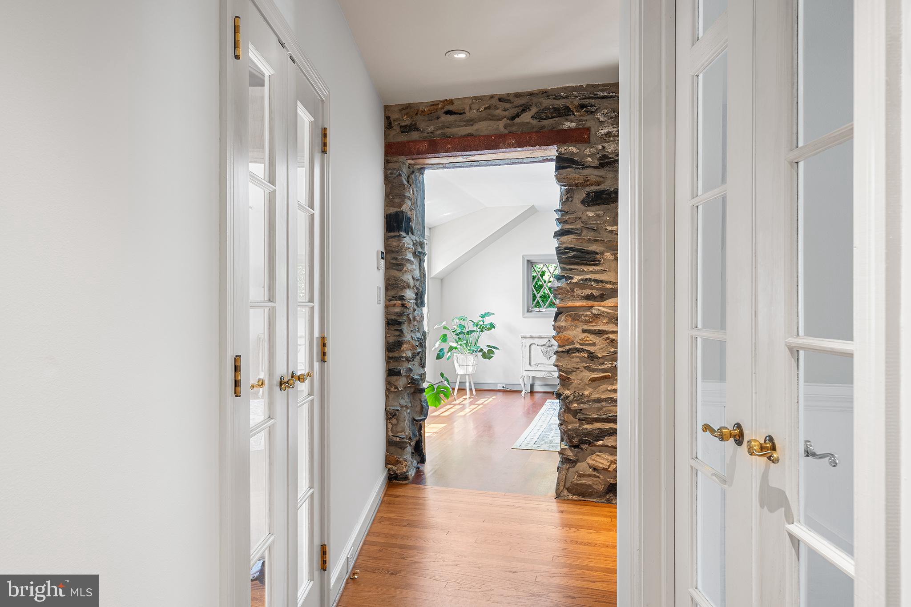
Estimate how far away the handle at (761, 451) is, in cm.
100.8
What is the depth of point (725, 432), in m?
1.170
